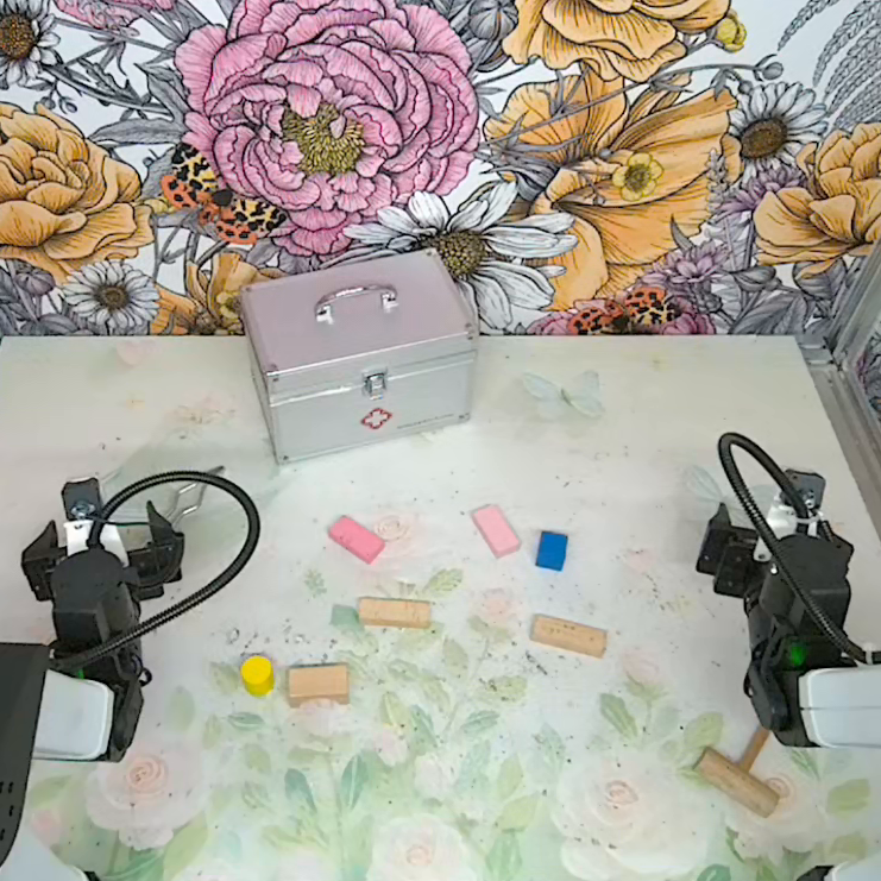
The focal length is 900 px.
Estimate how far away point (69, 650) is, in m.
0.727
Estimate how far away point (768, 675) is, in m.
0.740
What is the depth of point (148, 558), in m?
0.846
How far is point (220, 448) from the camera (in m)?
1.116
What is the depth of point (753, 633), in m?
0.793
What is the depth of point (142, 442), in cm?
112.7
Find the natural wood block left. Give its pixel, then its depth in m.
(375, 610), 0.967 m
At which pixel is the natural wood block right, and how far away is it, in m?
(587, 639), 0.947 m
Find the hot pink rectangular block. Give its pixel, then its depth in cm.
(350, 535), 103.1 cm
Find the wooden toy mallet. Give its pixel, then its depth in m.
(734, 779), 0.843 m
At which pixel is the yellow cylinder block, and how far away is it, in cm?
(257, 675), 90.5 cm
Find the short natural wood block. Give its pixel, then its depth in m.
(325, 683), 0.902 m
